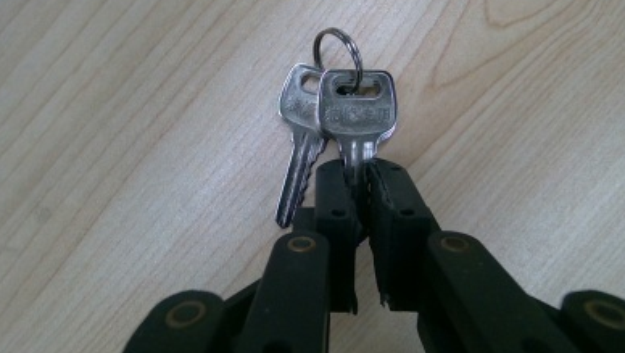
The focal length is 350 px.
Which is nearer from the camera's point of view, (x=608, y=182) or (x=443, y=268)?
(x=443, y=268)

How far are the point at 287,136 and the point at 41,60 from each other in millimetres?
87

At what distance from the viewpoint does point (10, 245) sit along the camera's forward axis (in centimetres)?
11.9

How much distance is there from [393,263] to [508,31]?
3.46 inches

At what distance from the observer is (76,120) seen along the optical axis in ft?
0.385

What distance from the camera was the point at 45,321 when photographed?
0.119 meters

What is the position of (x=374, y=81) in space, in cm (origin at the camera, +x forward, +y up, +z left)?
(10.0, 2.7, -1.8)

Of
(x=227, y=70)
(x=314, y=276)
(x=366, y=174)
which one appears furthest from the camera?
(x=227, y=70)

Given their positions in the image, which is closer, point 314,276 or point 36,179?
point 314,276

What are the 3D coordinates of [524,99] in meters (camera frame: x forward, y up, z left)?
(0.111, 0.025, -0.069)

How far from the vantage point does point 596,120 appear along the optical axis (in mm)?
110

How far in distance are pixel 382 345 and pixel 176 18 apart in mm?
127

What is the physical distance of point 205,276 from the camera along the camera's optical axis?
0.384 feet

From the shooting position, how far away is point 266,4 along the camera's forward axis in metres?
0.114

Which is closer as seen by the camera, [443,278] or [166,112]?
[443,278]

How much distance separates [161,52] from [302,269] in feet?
0.299

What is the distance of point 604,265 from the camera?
111 millimetres

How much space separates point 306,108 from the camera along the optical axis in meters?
0.094

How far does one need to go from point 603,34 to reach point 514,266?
0.081 meters

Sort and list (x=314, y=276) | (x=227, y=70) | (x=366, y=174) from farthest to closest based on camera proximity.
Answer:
(x=227, y=70) → (x=366, y=174) → (x=314, y=276)

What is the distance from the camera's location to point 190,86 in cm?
11.5

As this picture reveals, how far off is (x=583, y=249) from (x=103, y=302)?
0.159 metres

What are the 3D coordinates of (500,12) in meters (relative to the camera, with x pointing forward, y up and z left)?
(0.111, 0.054, -0.062)
